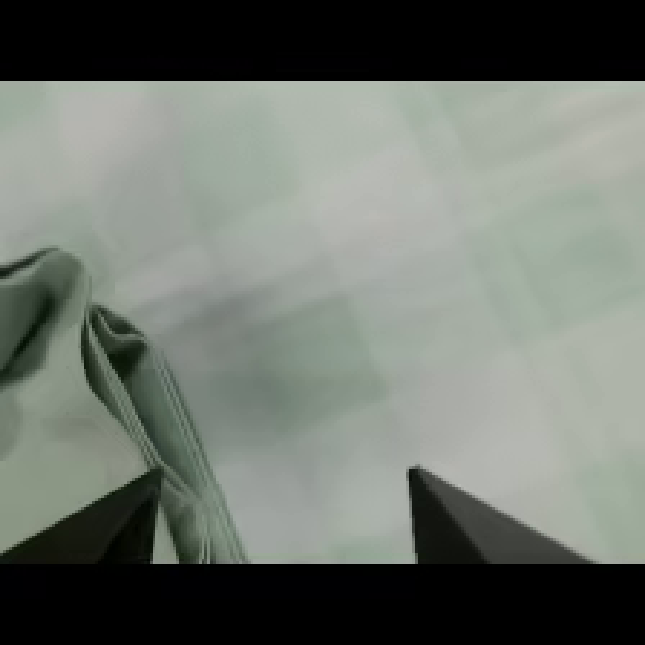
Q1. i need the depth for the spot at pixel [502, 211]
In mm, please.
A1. Looks like 214 millimetres.

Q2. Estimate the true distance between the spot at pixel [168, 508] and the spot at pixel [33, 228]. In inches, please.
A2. The distance is about 5.2 inches.

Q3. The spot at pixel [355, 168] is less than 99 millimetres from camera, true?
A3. no

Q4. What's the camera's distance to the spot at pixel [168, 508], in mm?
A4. Looks like 254 millimetres.

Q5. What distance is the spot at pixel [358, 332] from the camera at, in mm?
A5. 231 millimetres from the camera.

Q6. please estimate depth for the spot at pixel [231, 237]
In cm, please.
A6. About 24.8 centimetres.

